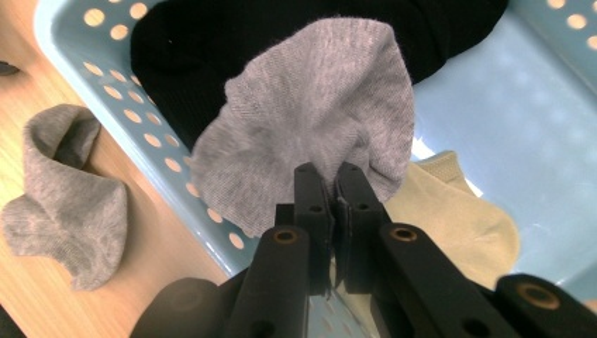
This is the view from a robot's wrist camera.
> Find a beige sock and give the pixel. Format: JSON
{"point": [452, 217]}
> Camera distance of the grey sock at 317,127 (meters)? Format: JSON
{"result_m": 0.118}
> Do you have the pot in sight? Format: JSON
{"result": false}
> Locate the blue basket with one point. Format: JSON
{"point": [106, 92]}
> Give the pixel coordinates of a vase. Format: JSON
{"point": null}
